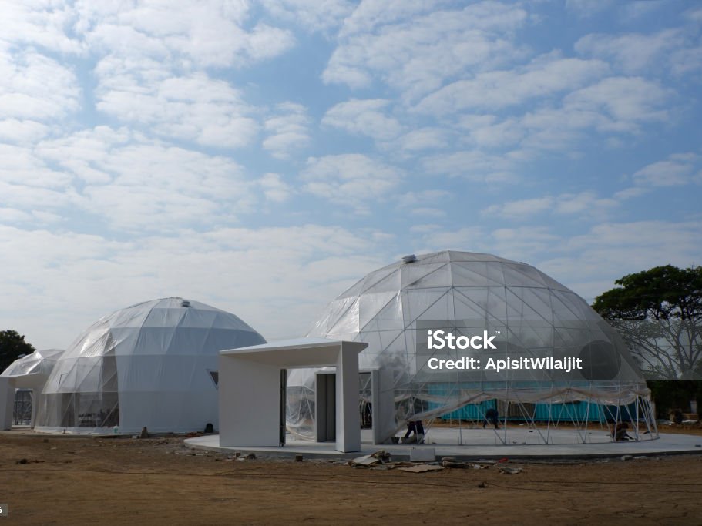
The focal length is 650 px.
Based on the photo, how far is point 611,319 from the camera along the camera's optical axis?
42475mm

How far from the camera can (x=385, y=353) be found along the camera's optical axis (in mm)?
21258

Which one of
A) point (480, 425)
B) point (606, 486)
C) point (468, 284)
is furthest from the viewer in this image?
point (480, 425)

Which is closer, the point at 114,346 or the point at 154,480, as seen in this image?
the point at 154,480

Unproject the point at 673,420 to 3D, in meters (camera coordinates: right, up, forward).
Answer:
(17.96, -8.80, 36.49)

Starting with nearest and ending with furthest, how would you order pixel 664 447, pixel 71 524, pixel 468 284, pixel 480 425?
pixel 71 524 → pixel 664 447 → pixel 468 284 → pixel 480 425

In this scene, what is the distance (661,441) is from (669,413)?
72.8 ft

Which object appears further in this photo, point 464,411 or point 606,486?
point 464,411

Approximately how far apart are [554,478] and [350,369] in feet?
21.5

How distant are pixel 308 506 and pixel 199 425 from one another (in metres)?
23.4

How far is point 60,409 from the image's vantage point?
3245cm

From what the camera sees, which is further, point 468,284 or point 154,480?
point 468,284

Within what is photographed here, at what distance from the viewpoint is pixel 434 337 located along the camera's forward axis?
2118 cm

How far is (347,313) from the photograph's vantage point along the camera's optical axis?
2405 cm

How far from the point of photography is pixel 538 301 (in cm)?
2273

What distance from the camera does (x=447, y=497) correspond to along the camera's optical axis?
35.6 feet

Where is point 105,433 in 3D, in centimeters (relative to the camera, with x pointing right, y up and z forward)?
(-1158, -805, 3049)

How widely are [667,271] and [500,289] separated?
24714mm

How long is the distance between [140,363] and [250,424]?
13.5 m

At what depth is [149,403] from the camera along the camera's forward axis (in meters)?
31.2

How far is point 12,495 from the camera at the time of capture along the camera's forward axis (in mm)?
11329

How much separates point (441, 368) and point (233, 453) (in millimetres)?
6844

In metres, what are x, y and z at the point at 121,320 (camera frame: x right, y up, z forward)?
(-12.28, -3.10, 34.53)
